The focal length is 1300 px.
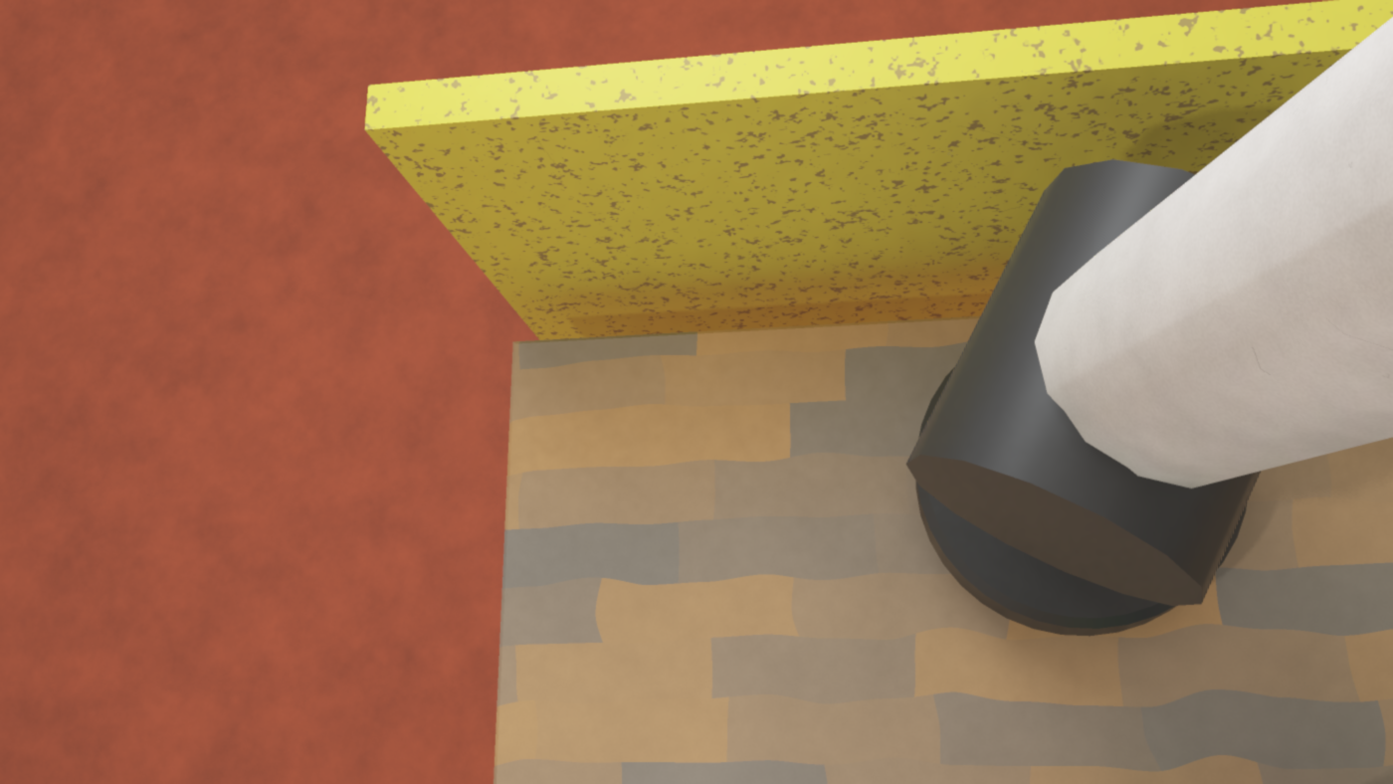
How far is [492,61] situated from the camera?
1.59m

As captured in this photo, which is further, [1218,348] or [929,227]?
[929,227]

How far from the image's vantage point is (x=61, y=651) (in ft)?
4.76

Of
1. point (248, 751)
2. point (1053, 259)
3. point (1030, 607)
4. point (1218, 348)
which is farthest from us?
point (248, 751)

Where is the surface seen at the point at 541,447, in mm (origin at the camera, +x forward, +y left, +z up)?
(649, 77, -28)

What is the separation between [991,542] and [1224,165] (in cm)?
28.7

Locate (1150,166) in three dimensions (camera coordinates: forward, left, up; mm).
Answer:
(431, -150, 75)

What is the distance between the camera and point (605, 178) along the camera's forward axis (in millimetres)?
559

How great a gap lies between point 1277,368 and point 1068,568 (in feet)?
0.70

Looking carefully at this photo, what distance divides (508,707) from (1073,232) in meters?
0.34

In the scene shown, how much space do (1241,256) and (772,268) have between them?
381 mm

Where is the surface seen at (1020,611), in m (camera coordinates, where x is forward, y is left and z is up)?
(0.558, -0.139, -0.094)

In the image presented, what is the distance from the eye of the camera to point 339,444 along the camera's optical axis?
4.821 ft

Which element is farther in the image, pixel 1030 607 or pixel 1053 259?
pixel 1030 607

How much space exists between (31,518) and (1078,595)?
4.372 ft

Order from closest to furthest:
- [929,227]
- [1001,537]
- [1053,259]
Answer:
1. [1053,259]
2. [1001,537]
3. [929,227]

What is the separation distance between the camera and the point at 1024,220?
60.0 centimetres

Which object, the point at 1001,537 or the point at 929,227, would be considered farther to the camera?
the point at 929,227

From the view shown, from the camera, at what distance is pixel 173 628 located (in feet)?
4.71

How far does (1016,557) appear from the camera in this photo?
22.13 inches

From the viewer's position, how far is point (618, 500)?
2.083ft

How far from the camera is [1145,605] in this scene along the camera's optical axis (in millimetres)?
548

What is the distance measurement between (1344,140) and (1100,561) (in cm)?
23.5
